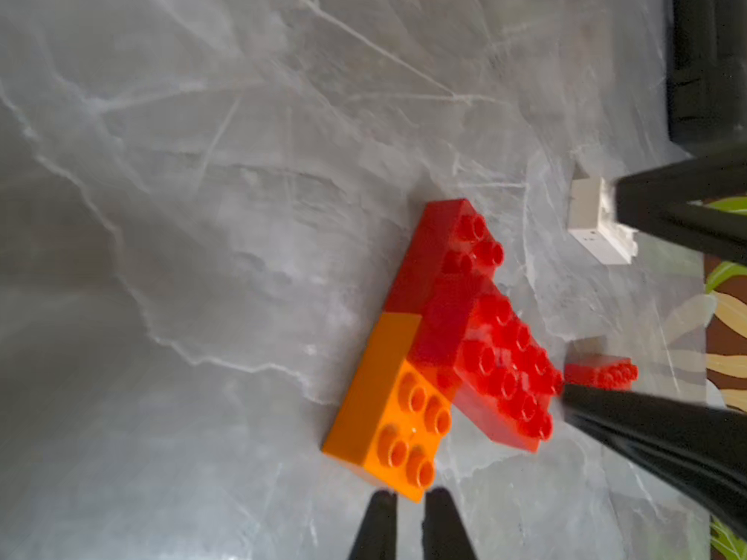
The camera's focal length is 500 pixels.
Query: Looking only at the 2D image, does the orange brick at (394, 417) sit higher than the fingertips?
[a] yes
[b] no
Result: [a] yes
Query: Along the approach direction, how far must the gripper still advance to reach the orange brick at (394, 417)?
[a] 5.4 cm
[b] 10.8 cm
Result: [a] 5.4 cm
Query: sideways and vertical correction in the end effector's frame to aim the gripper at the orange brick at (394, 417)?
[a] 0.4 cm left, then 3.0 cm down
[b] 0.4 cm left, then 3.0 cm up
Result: [a] 0.4 cm left, then 3.0 cm down
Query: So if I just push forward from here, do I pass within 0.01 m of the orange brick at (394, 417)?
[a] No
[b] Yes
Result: [a] No
